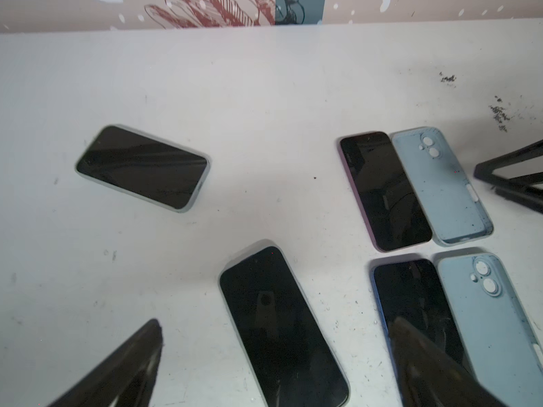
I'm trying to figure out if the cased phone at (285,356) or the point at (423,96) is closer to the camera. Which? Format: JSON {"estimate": "cased phone at (285,356)"}
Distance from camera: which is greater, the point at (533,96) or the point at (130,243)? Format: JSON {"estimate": "point at (533,96)"}
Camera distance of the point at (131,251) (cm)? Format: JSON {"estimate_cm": 25.6}
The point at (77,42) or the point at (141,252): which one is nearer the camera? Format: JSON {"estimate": "point at (141,252)"}
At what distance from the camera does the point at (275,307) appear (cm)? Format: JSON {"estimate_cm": 23.1}
